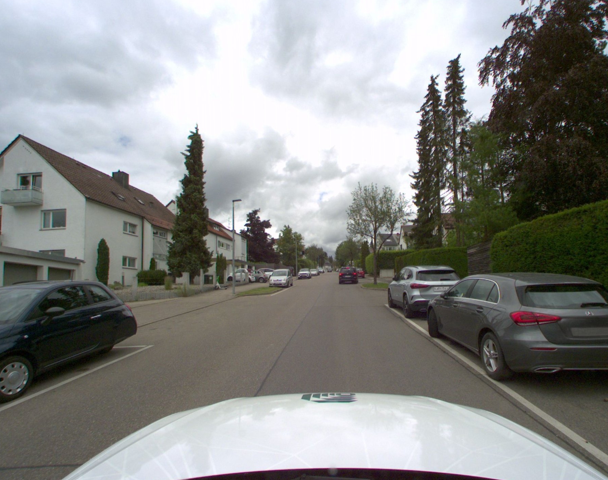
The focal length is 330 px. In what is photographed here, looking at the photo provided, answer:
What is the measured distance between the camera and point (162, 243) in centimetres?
3074

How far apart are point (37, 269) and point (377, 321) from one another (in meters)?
16.7

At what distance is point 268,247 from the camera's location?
65504 mm

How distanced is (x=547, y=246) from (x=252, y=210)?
62546 mm

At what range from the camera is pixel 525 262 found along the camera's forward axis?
9.11m

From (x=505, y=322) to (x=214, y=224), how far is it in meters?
50.6

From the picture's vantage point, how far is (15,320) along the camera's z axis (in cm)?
475

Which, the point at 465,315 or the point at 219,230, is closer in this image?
the point at 465,315

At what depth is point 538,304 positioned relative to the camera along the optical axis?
158 inches

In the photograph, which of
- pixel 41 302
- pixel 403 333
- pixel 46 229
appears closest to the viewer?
pixel 41 302

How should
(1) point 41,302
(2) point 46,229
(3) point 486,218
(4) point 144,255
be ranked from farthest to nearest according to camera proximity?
(4) point 144,255 > (2) point 46,229 > (3) point 486,218 > (1) point 41,302

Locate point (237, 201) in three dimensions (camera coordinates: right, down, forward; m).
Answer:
(-4.21, -2.41, 21.97)

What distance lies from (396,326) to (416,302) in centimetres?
130

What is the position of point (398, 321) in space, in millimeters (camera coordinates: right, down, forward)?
(2729, 2299, 9110)

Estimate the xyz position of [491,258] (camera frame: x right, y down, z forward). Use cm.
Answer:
(665, 63, 1124)

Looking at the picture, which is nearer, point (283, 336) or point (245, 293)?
point (283, 336)

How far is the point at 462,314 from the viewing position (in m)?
5.30

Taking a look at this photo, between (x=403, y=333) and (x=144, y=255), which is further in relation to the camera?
(x=144, y=255)

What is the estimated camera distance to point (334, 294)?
744 inches

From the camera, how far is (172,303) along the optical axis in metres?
16.7

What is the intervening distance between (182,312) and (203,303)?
2.93m

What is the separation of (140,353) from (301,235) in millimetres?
64296

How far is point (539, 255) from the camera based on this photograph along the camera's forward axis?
8.42 m
